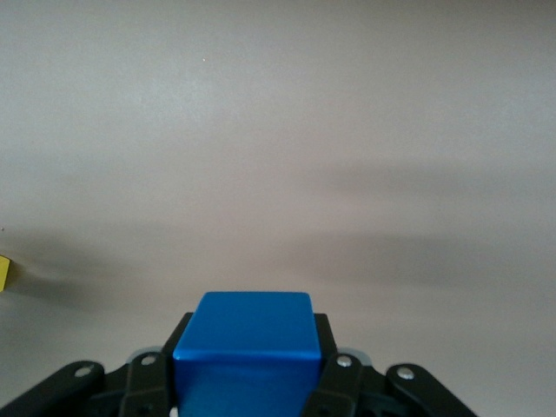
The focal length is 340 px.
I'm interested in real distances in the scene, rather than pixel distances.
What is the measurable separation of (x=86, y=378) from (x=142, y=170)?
1.027 feet

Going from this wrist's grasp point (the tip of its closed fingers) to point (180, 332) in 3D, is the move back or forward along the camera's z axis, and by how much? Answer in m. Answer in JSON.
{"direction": "back", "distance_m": 0.028}

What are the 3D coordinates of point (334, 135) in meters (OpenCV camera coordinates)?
(0.058, -0.080, 0.358)

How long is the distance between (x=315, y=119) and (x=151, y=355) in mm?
292

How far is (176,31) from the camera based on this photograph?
0.35 meters

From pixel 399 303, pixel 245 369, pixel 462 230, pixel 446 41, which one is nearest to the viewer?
pixel 245 369

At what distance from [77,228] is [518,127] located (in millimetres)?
509

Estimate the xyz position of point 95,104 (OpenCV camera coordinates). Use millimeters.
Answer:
(-205, -117, 372)

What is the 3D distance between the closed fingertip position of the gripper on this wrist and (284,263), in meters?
0.23

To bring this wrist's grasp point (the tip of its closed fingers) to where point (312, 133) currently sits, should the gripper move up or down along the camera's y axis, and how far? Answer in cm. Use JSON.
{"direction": "up", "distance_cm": 14.2}

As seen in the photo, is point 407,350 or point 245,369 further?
point 407,350

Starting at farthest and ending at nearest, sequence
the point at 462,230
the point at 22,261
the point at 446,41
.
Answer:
the point at 22,261 → the point at 462,230 → the point at 446,41

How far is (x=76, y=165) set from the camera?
0.39 m

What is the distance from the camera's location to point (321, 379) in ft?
0.34

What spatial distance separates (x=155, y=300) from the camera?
0.42 meters

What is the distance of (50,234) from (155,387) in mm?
405

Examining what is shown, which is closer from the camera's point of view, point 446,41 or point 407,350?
point 446,41

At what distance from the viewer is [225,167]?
1.234ft

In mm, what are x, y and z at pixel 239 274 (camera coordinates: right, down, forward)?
(-49, 79, 406)

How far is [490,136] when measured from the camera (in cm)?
34.5

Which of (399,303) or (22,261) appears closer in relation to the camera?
(399,303)

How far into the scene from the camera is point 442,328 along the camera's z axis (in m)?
0.40

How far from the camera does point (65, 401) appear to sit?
96mm

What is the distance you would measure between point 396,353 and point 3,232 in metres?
0.51

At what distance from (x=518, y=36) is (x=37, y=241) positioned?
1.909 ft

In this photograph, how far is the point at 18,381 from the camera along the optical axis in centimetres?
47.4

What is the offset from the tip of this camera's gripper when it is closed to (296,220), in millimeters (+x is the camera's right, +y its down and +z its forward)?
(30, -48, 220)
